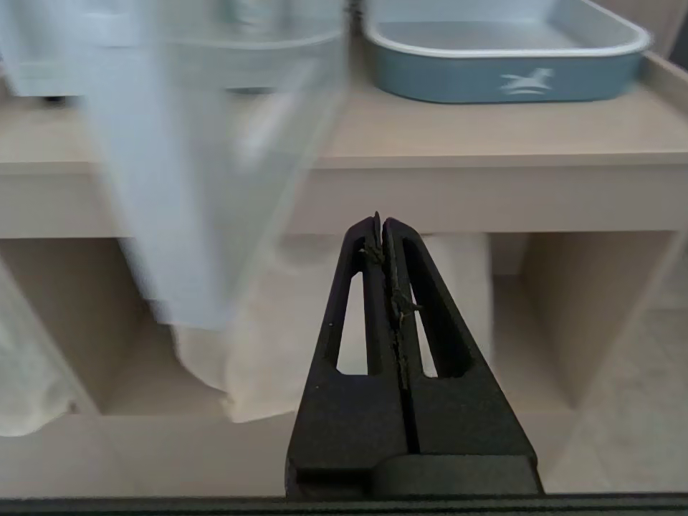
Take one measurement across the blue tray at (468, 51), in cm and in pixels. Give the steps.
Real span ≈ 31.5 cm
Edges: (370, 51), (645, 51)
Apparent span = 645 - 370 = 275 px
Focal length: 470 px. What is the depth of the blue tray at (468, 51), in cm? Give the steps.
Distance from the camera = focal length × real span / apparent span = 470 × 31.5 / 275 = 53.8 cm
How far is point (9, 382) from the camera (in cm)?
77.8
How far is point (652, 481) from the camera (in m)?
1.104
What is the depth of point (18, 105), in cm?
55.1
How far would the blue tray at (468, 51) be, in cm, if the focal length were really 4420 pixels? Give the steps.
Distance from the camera = focal length × real span / apparent span = 4420 × 31.5 / 275 = 506.3 cm
